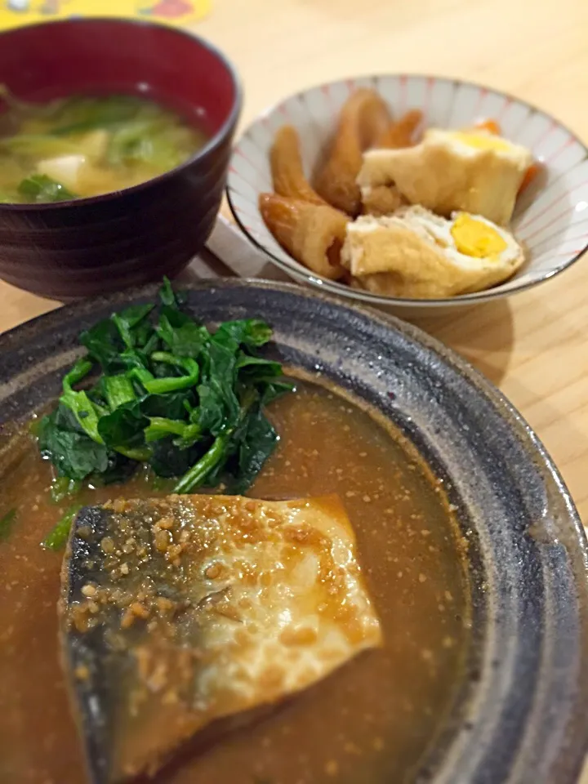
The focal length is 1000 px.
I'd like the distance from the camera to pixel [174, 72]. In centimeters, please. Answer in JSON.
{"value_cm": 36.9}
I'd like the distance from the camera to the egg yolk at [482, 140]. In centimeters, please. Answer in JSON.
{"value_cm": 38.0}
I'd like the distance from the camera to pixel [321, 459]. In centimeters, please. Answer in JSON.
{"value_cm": 31.5}
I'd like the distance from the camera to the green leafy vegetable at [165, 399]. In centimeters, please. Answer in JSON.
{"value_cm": 31.8}
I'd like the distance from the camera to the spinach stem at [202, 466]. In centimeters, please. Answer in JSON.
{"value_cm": 31.1}
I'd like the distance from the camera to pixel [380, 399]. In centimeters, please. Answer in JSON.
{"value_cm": 31.9}
